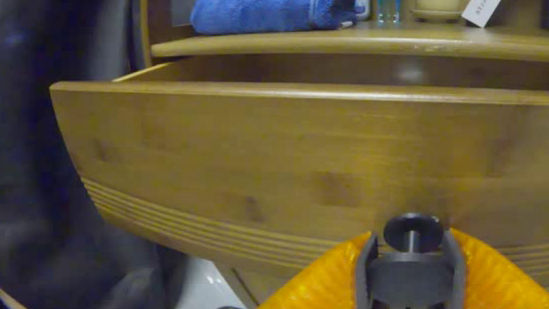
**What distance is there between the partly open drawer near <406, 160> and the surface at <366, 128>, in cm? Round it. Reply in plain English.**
The distance from the partly open drawer near <406, 160> to the surface at <366, 128> is 2 centimetres.

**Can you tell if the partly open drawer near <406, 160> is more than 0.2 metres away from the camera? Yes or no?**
No

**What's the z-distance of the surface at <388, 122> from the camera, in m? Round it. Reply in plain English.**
The surface at <388, 122> is at a depth of 0.13 metres.

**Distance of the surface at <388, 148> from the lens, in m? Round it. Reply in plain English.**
From the viewpoint of this photo, the surface at <388, 148> is 0.13 metres away.

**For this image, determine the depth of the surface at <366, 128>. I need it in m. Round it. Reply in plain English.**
Measured from the camera, the surface at <366, 128> is 0.13 metres away.

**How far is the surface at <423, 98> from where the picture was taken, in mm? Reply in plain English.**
The range from the camera to the surface at <423, 98> is 115 millimetres.

